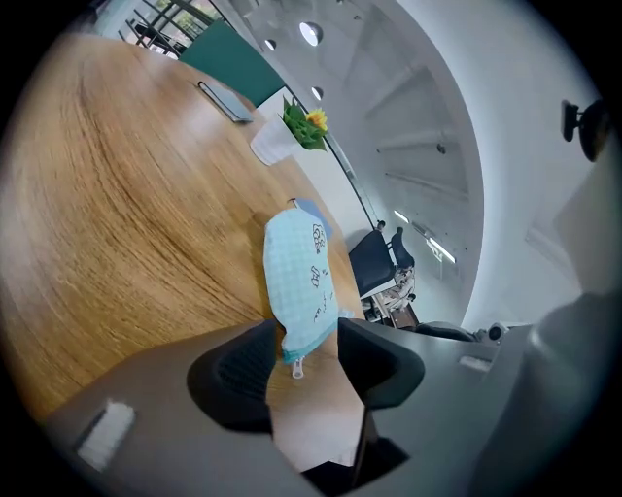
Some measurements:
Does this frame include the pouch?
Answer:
Yes
